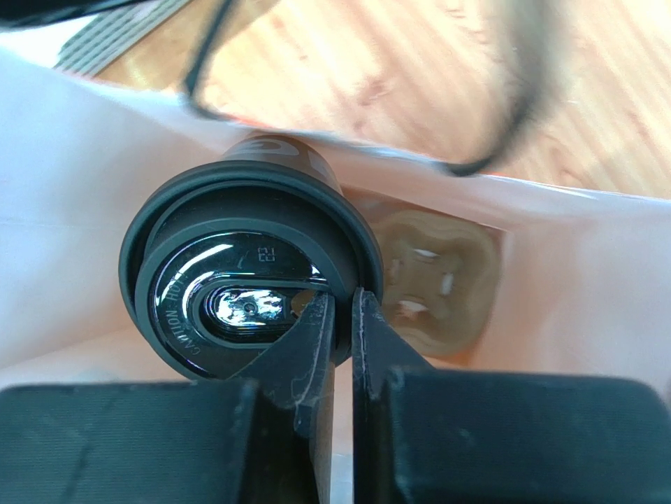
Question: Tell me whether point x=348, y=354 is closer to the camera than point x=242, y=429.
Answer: no

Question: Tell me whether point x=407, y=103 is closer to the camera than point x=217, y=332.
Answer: no

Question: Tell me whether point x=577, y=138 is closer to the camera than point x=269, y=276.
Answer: no

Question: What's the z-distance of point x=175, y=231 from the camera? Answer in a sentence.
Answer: The distance between the camera and point x=175, y=231 comes out to 5.1 inches.

